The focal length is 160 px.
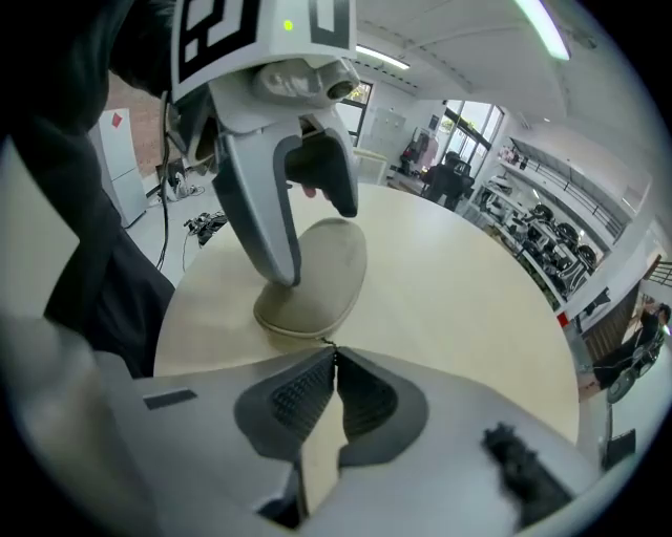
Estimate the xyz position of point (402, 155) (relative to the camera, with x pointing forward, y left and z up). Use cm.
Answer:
(403.0, -194.4, 348.9)

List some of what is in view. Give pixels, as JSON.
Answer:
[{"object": "case", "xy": [331, 275]}]

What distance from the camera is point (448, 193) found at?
1723 millimetres

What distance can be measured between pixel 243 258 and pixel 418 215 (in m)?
0.477

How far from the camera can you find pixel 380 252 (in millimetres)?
261

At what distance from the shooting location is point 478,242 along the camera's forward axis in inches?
17.34

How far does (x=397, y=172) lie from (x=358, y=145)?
1515 mm

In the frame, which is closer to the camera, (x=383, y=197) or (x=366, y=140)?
(x=383, y=197)

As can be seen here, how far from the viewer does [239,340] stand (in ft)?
0.400

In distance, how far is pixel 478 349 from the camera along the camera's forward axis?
158 millimetres

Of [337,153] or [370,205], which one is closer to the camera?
[337,153]

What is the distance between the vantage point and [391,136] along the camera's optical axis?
3406mm

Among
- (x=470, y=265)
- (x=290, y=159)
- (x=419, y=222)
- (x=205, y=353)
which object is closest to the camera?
(x=205, y=353)

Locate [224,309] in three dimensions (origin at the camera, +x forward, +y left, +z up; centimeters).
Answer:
(13.6, 11.6, -4.1)

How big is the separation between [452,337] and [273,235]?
0.226 metres

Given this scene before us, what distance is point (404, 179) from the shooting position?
4.155 metres

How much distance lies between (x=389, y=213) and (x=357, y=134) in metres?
5.029

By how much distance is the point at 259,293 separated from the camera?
160 millimetres
